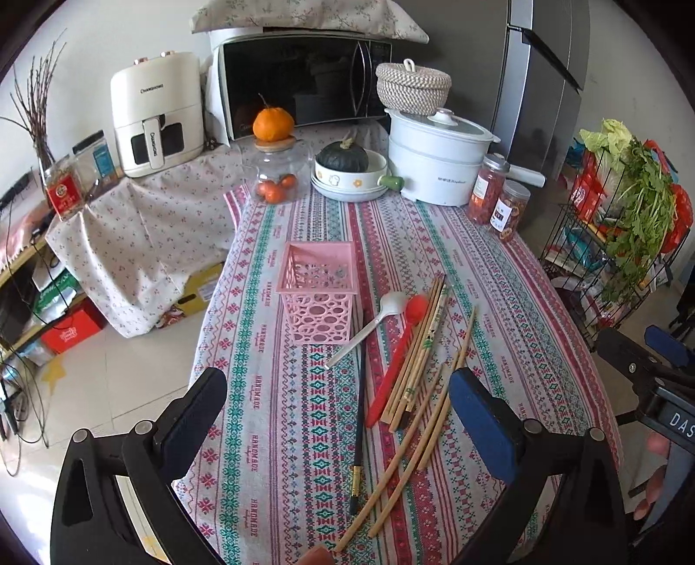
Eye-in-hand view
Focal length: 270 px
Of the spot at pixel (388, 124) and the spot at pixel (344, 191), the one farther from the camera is the spot at pixel (388, 124).
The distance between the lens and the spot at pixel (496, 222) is 459 millimetres.
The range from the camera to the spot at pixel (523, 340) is 322 millimetres.
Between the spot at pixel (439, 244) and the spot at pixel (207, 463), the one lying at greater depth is the spot at pixel (439, 244).
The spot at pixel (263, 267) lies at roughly 403 millimetres from the camera.
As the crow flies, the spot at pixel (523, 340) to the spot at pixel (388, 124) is 742 millimetres.
